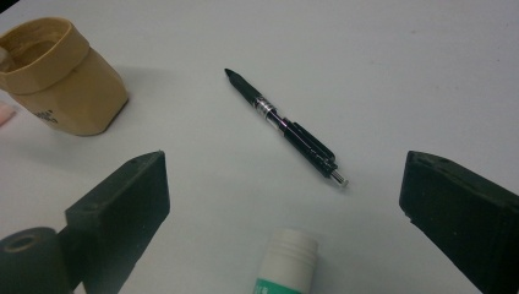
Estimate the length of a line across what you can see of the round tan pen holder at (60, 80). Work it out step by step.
True size ≈ 7.0 cm
Opposite edges: (30, 110), (88, 40)
Size in pixels = √((88 − 30)² + (110 − 40)²) = 91 px
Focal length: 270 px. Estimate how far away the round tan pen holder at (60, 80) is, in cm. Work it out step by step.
Distance from the camera = focal length × true size ÷ size in pixels = 270 × 7.0 ÷ 91 = 20.8 cm
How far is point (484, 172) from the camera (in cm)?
14.9
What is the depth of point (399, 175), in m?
0.159
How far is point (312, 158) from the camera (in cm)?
17.0
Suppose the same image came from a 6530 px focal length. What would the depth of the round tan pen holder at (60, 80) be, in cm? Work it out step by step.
Distance from the camera = focal length × true size ÷ size in pixels = 6530 × 7.0 ÷ 91 = 502.3 cm
